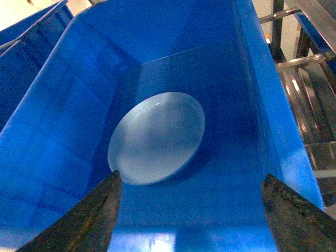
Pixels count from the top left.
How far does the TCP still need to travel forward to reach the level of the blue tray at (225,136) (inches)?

8.2 inches

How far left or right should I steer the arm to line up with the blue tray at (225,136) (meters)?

0.074 meters to the right

